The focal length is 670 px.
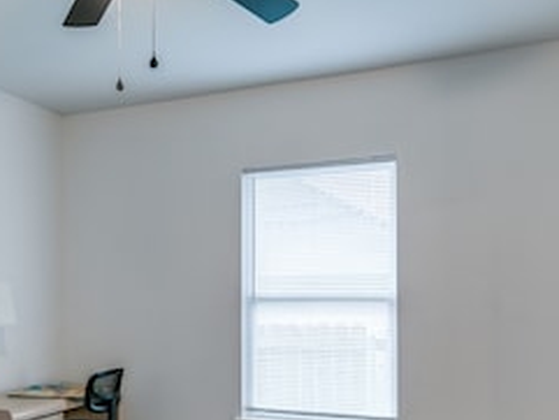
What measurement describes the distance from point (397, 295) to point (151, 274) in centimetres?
155

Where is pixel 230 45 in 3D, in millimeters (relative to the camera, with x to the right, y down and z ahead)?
(-270, -805, 3502)

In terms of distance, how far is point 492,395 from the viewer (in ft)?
11.7

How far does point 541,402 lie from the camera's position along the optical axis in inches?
138

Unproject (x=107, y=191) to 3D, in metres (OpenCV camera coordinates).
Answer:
(-1.17, -0.11, 4.44)

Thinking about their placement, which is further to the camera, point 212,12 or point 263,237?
point 263,237

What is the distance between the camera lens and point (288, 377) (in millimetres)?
3998

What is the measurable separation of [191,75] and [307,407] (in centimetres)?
206

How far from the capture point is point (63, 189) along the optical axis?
455 cm

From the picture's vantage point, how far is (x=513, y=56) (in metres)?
3.77

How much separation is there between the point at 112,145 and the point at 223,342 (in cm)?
153

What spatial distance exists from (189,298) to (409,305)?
1343 mm

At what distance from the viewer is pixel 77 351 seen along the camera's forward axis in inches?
171

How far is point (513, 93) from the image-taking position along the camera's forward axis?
3.75 m

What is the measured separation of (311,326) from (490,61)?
171 centimetres

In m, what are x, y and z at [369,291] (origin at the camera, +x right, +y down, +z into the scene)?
(0.49, 0.48, 3.90)

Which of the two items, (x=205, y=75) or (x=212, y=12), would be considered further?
(x=205, y=75)

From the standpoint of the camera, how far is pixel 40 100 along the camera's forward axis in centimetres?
426

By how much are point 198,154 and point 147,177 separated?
0.38 metres

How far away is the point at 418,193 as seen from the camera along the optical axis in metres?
3.82
